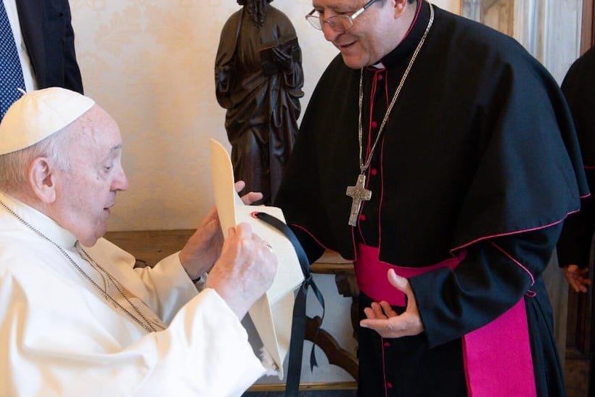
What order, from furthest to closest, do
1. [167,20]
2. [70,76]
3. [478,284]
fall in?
[167,20]
[70,76]
[478,284]

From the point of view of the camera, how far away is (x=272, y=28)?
2982mm

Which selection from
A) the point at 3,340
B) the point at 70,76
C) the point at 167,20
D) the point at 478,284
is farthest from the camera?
the point at 167,20

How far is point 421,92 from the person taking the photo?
6.70ft

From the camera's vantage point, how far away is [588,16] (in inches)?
136

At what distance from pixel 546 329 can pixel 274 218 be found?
32.6 inches

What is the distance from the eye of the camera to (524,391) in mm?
2038

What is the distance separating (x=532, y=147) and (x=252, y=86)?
4.65 ft

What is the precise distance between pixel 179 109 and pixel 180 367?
6.98ft

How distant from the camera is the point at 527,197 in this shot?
1841 millimetres

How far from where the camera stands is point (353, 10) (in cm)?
188

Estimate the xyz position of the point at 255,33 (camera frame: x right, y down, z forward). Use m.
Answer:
(-0.17, -0.68, 2.98)

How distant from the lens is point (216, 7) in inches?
136

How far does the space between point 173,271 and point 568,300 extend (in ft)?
7.15

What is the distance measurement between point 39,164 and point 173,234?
1.80 metres

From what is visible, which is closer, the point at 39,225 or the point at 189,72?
the point at 39,225

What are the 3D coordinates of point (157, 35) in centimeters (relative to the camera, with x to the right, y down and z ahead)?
(-67, -78, 348)

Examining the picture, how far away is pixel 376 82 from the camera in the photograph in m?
2.15

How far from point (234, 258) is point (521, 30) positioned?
217 cm

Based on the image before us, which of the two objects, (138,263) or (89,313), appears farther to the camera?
(138,263)

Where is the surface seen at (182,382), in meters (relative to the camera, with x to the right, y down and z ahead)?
(-0.25, 0.40, 1.63)

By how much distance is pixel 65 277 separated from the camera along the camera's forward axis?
5.83ft

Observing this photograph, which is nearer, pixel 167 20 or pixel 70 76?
pixel 70 76
